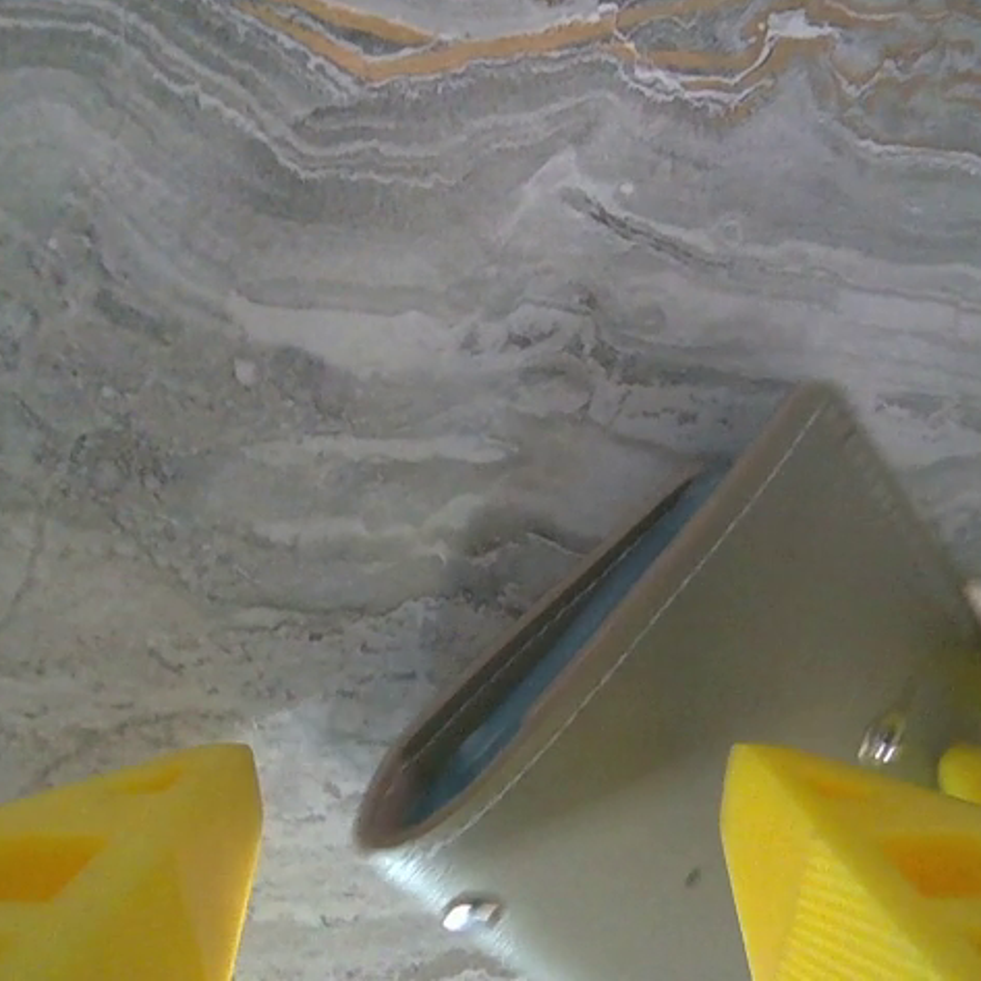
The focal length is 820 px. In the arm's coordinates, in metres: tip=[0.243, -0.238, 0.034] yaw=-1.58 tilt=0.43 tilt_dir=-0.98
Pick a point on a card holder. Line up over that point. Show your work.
Card holder: pixel (780, 602)
Where the gripper would land: (490, 790)
Gap right in the picture ≈ 0.041 m
Gap up in the picture ≈ 0.016 m
Picture right, in the arm's axes = (cos(yaw), sin(yaw)) = (cos(-1.58), sin(-1.58)) = (-0.009, -1.000)
Picture up, in the arm's axes = (-sin(yaw), cos(yaw)) = (1.000, -0.009)
Move = gap right × picture right + gap up × picture up = 0.041 × (-0.009, -1.000) + 0.016 × (1.000, -0.009) = (0.016, -0.041) m
New position = tip + move = (0.243, -0.238) + (0.016, -0.041) = (0.259, -0.279) m
Distance to move = √(0.016² + (-0.041)²) = 0.044 m
Lined up before the move (within 0.02 m)? 0.044 ≥ 0.02, so no
